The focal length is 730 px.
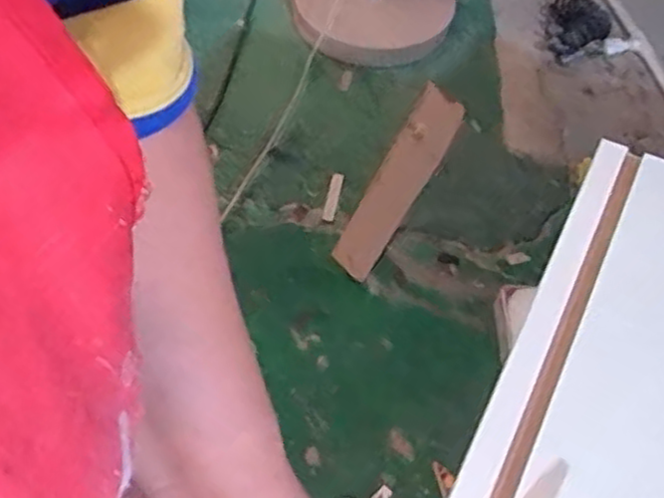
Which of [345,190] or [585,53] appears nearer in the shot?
[345,190]

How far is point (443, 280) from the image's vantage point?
137.4 cm

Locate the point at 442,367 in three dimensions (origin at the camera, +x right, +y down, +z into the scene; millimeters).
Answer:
(187, 200, 1238)

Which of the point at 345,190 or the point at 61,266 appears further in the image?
the point at 345,190

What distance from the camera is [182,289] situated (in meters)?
0.28

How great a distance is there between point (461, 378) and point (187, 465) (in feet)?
3.23

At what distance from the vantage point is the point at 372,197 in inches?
58.28

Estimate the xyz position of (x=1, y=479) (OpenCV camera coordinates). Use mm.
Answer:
(-68, 48, 152)

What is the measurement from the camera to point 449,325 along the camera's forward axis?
1.28 metres

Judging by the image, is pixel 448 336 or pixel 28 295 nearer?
pixel 28 295

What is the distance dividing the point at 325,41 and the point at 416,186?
0.42 metres

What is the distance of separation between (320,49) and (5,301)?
5.221ft

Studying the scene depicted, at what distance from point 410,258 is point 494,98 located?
411 mm

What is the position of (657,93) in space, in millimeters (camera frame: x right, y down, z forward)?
(730, -349, 1635)

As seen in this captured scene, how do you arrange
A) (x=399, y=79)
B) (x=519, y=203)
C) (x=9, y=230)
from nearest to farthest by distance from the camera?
(x=9, y=230) → (x=519, y=203) → (x=399, y=79)

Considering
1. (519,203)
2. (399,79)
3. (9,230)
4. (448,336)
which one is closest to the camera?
(9,230)

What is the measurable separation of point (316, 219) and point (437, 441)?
493 mm

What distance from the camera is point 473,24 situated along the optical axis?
1.73m

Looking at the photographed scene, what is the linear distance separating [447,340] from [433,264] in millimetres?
191

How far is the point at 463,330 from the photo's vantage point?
127.6 cm

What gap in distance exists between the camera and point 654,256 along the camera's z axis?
503 mm

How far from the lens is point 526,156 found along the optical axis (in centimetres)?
151.1

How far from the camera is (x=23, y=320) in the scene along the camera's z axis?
163mm
